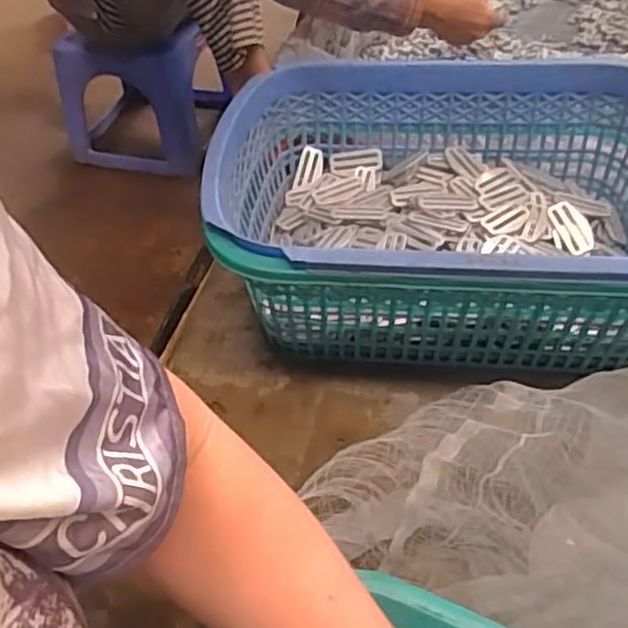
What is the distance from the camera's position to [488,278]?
51.6 cm

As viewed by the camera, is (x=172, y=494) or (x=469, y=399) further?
(x=469, y=399)

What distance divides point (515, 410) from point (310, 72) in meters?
0.46

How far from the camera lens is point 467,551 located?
518mm

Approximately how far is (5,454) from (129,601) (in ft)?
1.28

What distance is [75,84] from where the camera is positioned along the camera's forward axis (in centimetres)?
113.1

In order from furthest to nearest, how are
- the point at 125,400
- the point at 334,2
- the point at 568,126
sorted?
the point at 334,2 → the point at 568,126 → the point at 125,400

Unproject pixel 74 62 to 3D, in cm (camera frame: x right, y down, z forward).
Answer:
(-38.7, -40.7, 109.8)

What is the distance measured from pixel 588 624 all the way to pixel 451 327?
0.25 meters

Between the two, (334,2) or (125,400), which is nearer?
(125,400)

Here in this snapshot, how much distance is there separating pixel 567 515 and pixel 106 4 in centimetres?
81.6

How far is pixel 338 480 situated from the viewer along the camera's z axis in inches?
16.61

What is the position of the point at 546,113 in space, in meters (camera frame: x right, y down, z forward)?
(0.251, -0.217, 0.758)

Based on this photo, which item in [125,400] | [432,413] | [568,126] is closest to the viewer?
[125,400]

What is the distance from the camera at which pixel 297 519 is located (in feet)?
1.05

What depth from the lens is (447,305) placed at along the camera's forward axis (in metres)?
0.57

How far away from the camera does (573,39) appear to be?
115.7 centimetres

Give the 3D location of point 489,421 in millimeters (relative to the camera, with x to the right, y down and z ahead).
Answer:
(116, 71, 461)

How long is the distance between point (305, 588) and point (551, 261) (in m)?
0.31

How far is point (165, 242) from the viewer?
1.05 m

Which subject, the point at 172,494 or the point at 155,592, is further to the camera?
the point at 155,592

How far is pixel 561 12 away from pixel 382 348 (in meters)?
0.87

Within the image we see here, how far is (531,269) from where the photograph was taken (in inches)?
19.90
